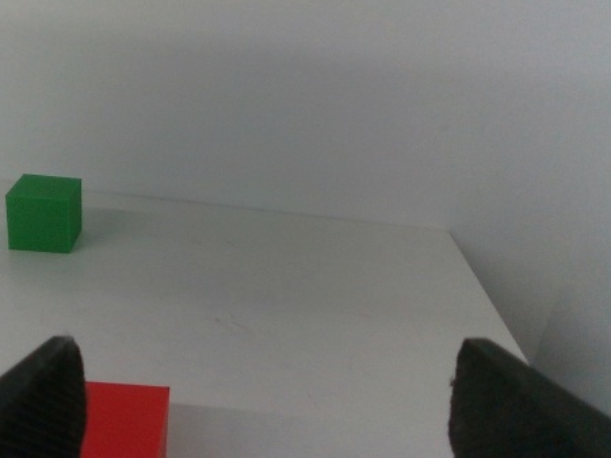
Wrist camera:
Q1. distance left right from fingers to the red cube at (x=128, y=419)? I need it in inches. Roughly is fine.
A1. 2 in left.

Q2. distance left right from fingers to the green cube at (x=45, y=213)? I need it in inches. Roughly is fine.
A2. 7 in left.

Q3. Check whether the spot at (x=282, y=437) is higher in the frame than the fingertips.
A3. No.

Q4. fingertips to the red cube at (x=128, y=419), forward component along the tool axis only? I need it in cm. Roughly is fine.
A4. 13 cm.

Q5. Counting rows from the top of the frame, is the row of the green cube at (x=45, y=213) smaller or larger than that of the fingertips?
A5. Smaller.

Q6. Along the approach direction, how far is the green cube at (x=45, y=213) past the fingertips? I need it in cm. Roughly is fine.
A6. 38 cm.

